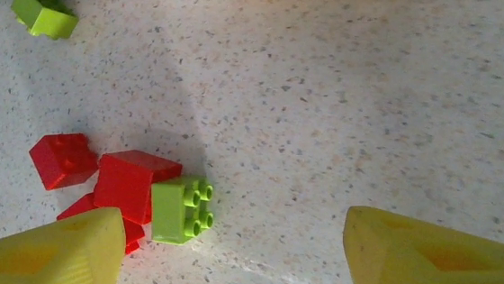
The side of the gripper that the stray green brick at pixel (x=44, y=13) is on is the left.
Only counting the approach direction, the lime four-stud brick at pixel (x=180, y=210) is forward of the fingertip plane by 7.2cm.
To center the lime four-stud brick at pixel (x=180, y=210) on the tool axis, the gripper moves 2.7cm to the left and 6.6cm down.
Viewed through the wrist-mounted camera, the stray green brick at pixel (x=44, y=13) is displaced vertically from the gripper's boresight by 1.4cm up.
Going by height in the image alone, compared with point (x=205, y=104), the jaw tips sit lower.
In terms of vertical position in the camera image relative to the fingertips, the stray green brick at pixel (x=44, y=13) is further up.
